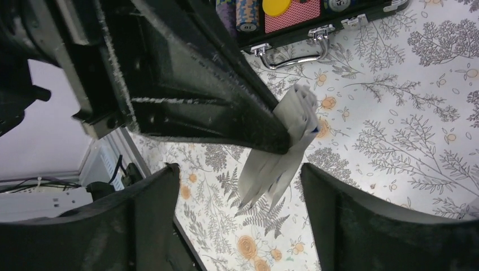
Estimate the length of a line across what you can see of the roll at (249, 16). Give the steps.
Real size ≈ 3.6 cm
Endpoints: (236, 16), (258, 16)
Size in the image = 258 - 236 = 22 px
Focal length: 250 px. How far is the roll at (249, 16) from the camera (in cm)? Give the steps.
Depth = focal length * real size / size in the image = 250 * 3.6 / 22 = 40.9 cm
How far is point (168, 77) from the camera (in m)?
0.122
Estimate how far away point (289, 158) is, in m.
0.125
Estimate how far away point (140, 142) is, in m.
0.622
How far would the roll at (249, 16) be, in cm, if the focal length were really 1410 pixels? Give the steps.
Depth = focal length * real size / size in the image = 1410 * 3.6 / 22 = 230.7 cm
